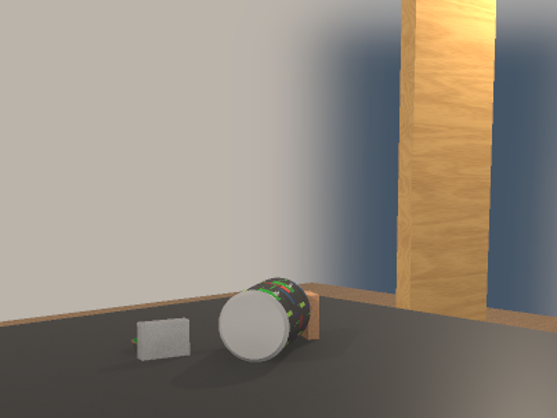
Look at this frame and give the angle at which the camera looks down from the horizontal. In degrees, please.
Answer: 3
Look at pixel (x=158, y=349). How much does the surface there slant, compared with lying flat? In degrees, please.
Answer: 90
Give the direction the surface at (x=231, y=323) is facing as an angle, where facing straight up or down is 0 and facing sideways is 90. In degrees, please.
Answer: 90
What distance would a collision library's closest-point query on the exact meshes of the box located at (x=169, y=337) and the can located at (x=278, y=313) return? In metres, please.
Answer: 0.037
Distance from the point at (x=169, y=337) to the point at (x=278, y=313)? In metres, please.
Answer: 0.121
